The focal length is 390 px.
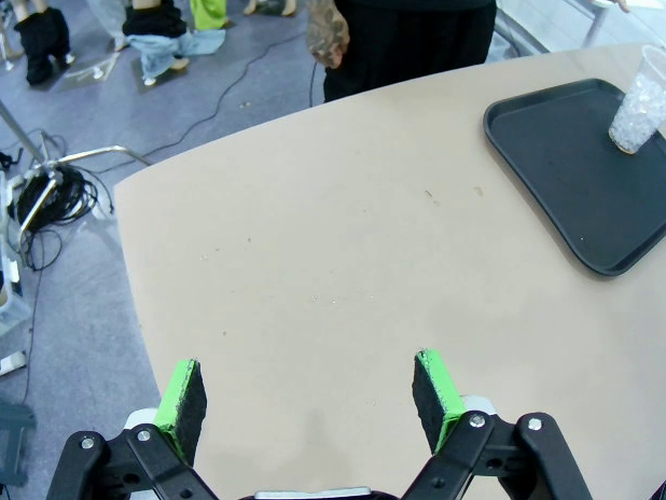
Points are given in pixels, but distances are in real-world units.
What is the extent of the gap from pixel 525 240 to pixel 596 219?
110 millimetres

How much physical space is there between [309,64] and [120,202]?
1675 mm

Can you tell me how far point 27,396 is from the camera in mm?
1076

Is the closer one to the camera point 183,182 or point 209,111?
point 183,182

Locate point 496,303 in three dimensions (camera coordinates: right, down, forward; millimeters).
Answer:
(153, 50, 342)

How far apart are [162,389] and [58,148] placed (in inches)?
74.66

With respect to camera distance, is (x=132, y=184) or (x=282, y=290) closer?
(x=282, y=290)

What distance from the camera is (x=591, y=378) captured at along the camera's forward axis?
0.306m

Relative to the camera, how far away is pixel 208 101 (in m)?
1.688

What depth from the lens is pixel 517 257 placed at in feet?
1.192

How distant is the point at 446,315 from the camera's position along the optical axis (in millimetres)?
338

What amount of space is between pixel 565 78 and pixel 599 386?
0.459 meters

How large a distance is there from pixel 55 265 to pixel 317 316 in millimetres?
1484

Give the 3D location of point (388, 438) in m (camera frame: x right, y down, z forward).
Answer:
(0.046, 0.154, 0.292)

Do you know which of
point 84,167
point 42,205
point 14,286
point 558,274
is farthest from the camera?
point 84,167

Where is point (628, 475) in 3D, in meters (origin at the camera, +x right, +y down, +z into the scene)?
(0.296, 0.223, 0.258)

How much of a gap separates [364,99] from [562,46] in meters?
1.967

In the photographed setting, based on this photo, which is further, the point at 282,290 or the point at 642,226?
the point at 642,226

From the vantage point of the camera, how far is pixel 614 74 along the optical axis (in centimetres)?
51.5

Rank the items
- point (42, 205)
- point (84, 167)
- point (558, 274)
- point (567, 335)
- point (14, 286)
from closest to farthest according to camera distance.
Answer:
point (567, 335), point (558, 274), point (14, 286), point (42, 205), point (84, 167)

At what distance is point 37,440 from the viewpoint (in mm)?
1006

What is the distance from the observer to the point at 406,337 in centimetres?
33.0

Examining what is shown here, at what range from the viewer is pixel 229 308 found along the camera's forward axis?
0.341 metres
